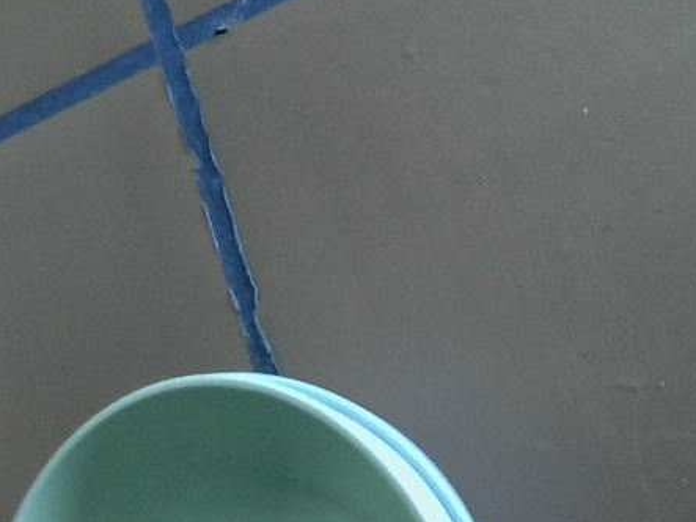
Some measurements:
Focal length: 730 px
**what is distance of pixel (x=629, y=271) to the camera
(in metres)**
0.213 m.

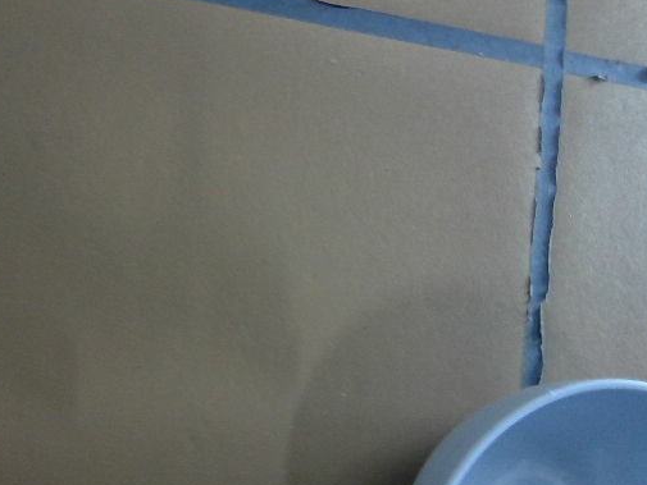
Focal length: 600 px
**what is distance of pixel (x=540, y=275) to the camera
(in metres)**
0.249 m.

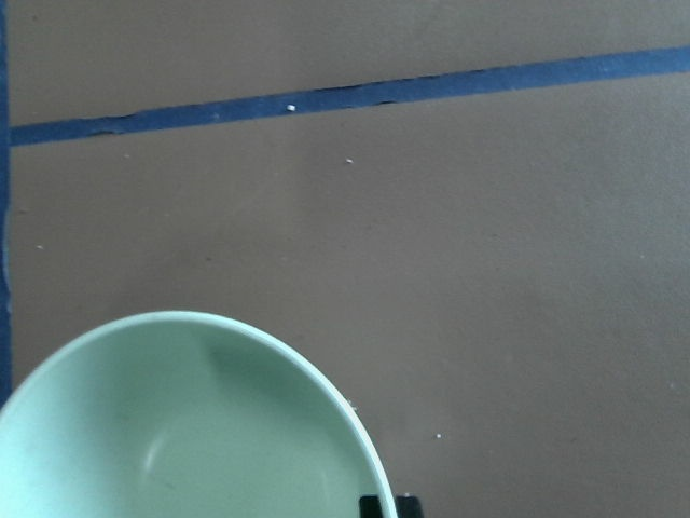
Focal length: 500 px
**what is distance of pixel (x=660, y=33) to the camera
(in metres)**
0.194 m.

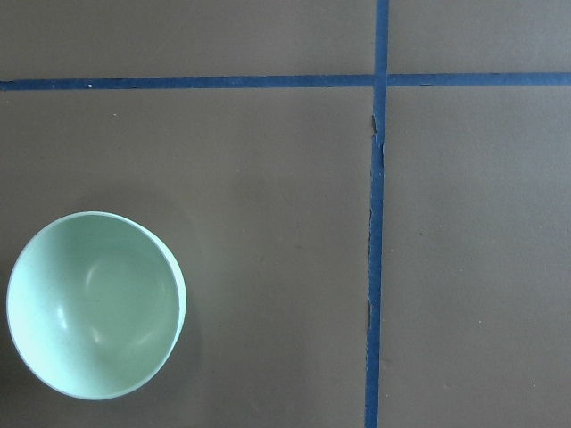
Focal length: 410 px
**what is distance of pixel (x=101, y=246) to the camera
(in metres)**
0.337 m.

